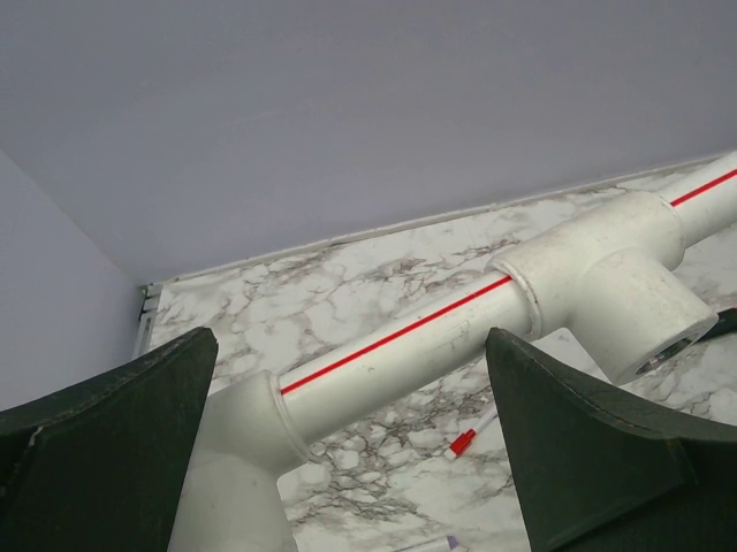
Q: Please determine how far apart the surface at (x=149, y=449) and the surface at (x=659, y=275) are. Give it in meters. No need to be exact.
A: Roughly 0.15m.
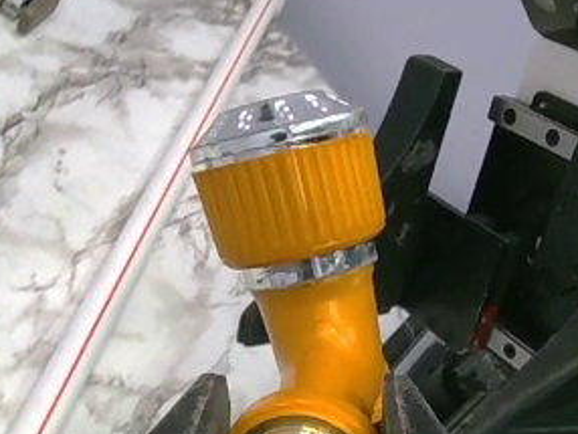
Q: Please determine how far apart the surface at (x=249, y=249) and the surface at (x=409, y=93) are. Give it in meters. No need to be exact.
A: Roughly 0.15m.
